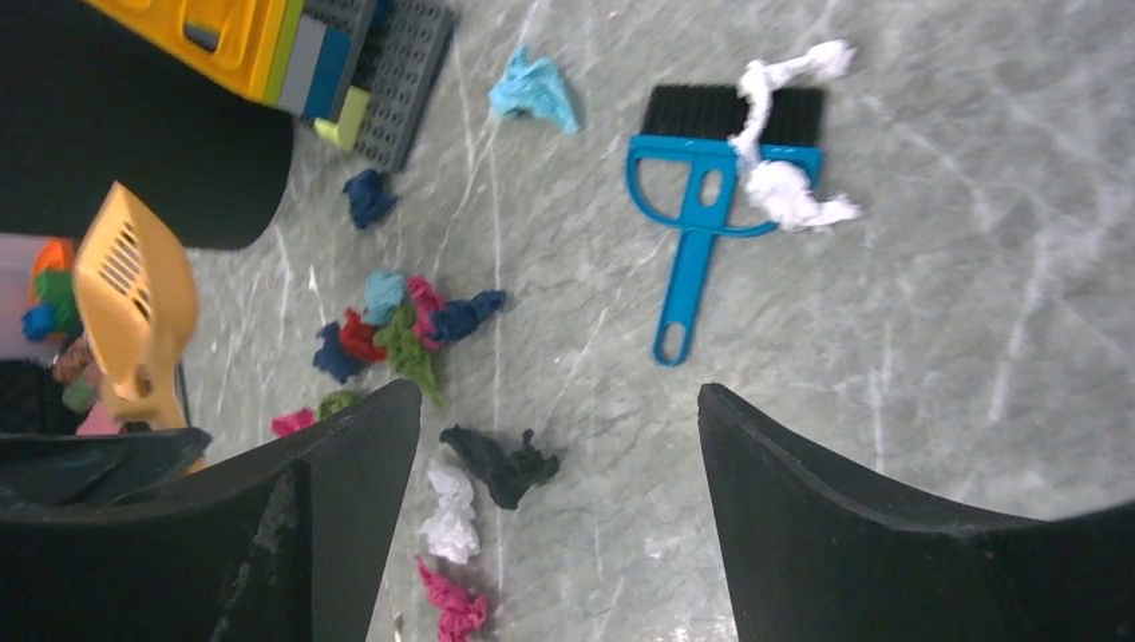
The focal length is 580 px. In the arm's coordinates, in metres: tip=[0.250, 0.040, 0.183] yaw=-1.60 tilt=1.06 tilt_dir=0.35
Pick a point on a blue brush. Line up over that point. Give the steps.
Blue brush: pixel (695, 113)
Spot straight below the gripper: (761, 375)
Offset right in the picture ≈ -0.031 m
Offset up in the picture ≈ 0.143 m
Picture right, in the arm's axes = (cos(yaw), sin(yaw)) = (cos(-1.60), sin(-1.60)) = (-0.029, -1.000)
Picture up, in the arm's axes = (-sin(yaw), cos(yaw)) = (1.000, -0.029)
Move = offset right × picture right + offset up × picture up = -0.031 × (-0.029, -1.000) + 0.143 × (1.000, -0.029) = (0.144, 0.027) m
New position = tip + move = (0.250, 0.040) + (0.144, 0.027) = (0.394, 0.067) m
Length of the move = √(0.144² + 0.027²) = 0.147 m
Lined up before moving (within 0.02 m)? 0.147 ≥ 0.02, so no
